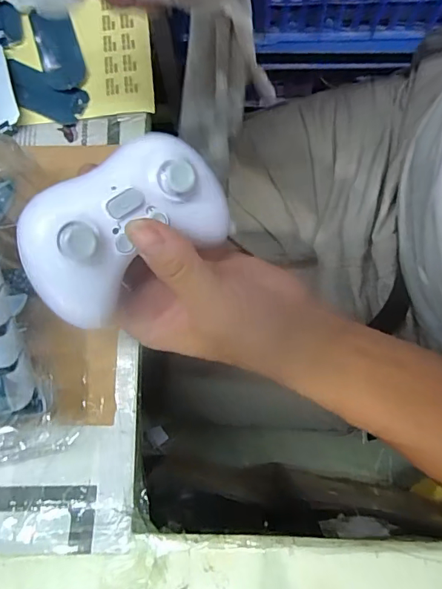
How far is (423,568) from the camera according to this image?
28.7 cm

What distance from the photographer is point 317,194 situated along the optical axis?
523 millimetres

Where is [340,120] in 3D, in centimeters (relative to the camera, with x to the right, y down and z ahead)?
(12.9, -18.8, 50.9)

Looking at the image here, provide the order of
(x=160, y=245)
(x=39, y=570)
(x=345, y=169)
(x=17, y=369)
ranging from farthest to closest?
(x=345, y=169)
(x=39, y=570)
(x=17, y=369)
(x=160, y=245)

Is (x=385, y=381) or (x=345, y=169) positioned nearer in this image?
(x=385, y=381)

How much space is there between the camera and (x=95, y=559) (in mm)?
294

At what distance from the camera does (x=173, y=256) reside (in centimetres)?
23.4

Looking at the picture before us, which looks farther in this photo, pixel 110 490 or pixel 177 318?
pixel 110 490

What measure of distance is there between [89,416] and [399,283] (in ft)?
1.01

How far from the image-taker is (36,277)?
236mm

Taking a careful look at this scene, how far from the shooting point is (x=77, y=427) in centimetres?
31.6

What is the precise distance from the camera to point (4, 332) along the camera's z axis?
0.27m

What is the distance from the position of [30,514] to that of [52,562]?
32 mm

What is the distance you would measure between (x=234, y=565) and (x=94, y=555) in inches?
3.46

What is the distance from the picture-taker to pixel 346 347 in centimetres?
29.8

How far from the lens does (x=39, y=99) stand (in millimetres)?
371

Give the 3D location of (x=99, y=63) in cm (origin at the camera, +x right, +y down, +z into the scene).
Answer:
(-9.7, -18.4, 37.6)

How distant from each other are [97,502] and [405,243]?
32.3 cm

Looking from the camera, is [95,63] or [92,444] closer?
[92,444]

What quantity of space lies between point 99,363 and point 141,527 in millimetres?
109

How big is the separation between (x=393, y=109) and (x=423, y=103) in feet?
0.15

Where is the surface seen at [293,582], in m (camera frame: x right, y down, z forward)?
(0.044, 0.177, 0.289)

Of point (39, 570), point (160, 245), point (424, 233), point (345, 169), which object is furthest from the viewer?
point (345, 169)
